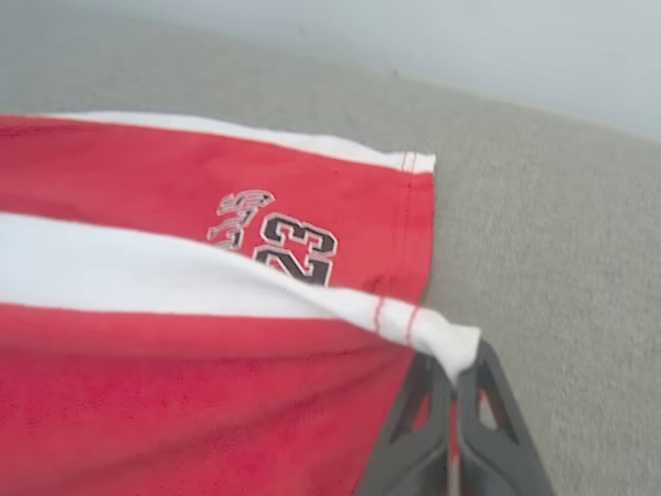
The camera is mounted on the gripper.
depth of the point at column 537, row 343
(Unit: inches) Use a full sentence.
The camera sees the point at column 537, row 343 at a depth of 9.2 in.

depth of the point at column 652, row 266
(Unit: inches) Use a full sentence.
The camera sees the point at column 652, row 266 at a depth of 10.3 in.

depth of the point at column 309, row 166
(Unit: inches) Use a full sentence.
The camera sees the point at column 309, row 166 at a depth of 12.6 in.

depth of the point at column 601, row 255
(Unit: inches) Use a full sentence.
The camera sees the point at column 601, row 255 at a depth of 10.5 in.

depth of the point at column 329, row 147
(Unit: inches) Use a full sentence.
The camera sees the point at column 329, row 147 at a depth of 13.1 in.

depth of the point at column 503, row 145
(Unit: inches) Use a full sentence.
The camera sees the point at column 503, row 145 at a depth of 13.2 in.

